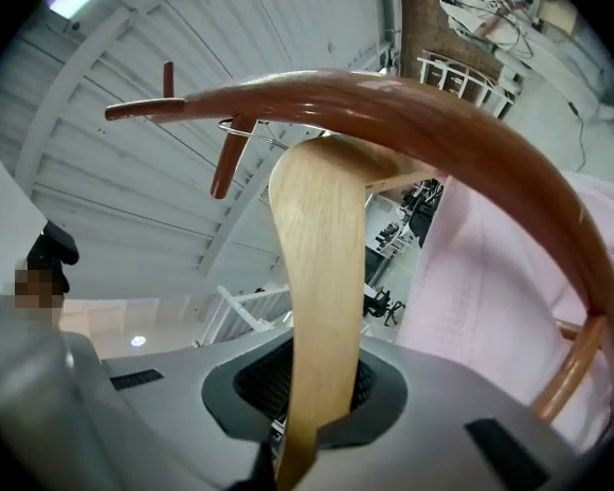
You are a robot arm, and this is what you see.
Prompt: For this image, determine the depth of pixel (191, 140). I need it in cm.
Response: Its depth is about 105cm.

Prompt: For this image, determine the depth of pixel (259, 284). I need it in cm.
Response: Its depth is about 333cm.

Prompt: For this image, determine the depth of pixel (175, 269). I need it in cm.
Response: Its depth is about 151cm.

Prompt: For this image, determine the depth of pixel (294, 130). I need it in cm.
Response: Its depth is about 182cm.

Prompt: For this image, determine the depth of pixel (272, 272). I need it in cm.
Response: Its depth is about 360cm.

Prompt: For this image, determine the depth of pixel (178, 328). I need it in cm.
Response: Its depth is about 450cm.

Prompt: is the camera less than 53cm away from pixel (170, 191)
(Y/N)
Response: N

